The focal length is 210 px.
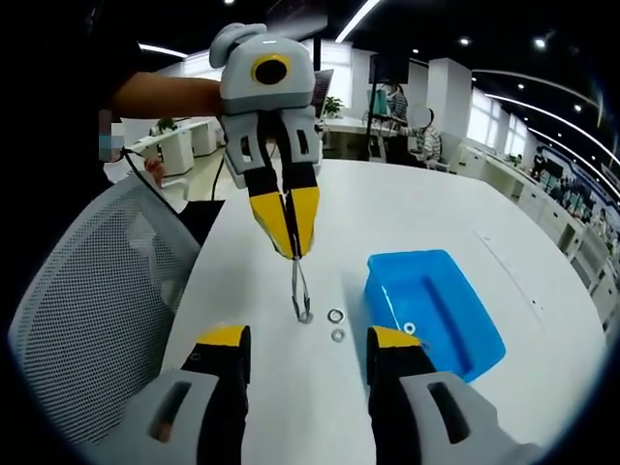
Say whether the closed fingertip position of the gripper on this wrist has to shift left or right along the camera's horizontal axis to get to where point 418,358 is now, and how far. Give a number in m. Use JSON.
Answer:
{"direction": "right", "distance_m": 0.041}

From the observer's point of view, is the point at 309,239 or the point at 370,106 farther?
the point at 370,106

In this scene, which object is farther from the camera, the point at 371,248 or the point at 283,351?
the point at 371,248

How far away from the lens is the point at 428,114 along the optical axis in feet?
4.88

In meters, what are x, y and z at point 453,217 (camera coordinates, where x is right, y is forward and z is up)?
(0.359, 0.425, 0.049)

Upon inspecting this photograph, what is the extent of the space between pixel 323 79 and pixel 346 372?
0.91 metres

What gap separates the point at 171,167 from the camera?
266.8 centimetres

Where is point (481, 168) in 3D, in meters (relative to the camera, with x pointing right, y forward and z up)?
(2.426, 2.040, 0.980)

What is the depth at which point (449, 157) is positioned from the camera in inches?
68.42

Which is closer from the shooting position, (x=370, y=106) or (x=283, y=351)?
(x=283, y=351)

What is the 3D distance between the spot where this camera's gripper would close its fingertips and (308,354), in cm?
7.9

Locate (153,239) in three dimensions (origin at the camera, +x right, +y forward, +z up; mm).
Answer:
(-220, 224, -4)

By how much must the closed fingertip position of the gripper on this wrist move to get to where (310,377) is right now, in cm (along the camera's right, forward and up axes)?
(-0.5, 3.5, -7.1)

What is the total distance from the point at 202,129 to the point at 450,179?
406.1 cm

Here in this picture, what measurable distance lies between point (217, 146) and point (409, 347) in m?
4.88

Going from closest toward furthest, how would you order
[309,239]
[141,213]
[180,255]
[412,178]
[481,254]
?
[309,239] → [141,213] → [180,255] → [481,254] → [412,178]

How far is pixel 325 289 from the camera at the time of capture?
251mm

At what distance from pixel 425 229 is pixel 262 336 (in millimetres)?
359

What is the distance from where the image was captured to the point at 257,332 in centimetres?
19.7

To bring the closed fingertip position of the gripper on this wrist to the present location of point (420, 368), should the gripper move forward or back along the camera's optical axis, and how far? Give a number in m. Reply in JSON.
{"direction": "back", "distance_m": 0.066}

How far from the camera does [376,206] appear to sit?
43.2 cm

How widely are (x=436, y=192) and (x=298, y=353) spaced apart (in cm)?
60.2

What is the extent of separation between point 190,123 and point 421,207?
14.606ft

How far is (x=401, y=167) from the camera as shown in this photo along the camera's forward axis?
720mm

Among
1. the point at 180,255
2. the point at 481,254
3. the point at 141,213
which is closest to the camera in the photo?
the point at 141,213

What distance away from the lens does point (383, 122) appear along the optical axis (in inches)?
71.13

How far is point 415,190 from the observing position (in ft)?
1.75
